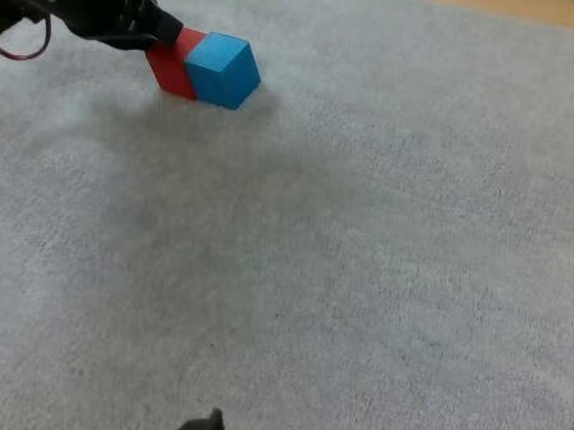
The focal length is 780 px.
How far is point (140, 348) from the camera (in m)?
0.51
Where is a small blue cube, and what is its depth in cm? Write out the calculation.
Pixel: (221, 68)
Endpoints: (197, 95), (248, 44)
Apparent size = √((248 - 197)² + (95 - 44)²) = 72 px
Real size ≈ 5.9 cm
Distance from the camera = focal length × real size / apparent size = 780 × 5.9 / 72 = 63.9 cm
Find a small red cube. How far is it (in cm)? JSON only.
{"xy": [166, 62], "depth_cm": 62.4}
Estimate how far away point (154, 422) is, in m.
0.47
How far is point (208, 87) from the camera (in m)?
0.62
